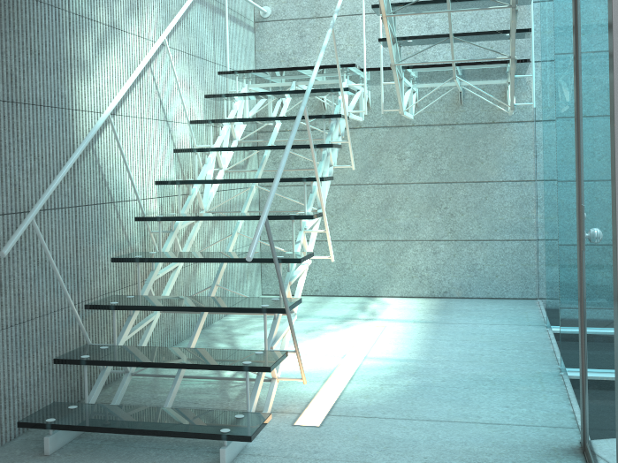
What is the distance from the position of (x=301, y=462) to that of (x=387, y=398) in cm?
75

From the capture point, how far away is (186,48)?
4418 millimetres

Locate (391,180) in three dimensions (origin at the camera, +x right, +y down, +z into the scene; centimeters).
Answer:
(58, -36, 555)

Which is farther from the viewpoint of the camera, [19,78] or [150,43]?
[150,43]

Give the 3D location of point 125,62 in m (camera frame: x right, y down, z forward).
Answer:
(-0.88, -0.80, 3.67)

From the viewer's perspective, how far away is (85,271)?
3.32 metres

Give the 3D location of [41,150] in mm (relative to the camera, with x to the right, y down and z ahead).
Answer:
(-1032, -312, 2998)

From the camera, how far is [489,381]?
11.3 ft

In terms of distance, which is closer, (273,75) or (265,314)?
(265,314)

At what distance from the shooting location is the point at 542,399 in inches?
125

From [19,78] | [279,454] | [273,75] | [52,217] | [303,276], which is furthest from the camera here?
[273,75]

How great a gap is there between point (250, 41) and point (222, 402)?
10.3 ft

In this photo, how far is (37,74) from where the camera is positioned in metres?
2.95

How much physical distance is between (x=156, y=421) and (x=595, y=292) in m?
1.46

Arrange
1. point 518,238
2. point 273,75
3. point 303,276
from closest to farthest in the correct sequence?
point 303,276
point 273,75
point 518,238

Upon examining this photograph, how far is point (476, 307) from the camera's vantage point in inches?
203

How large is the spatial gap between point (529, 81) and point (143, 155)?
2.78m

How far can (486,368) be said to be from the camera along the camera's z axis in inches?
144

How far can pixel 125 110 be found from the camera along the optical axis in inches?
145

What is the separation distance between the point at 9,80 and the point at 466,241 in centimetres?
351

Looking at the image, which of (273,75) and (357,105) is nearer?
(273,75)

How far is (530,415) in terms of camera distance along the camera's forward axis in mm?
2979

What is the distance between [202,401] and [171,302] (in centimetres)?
45
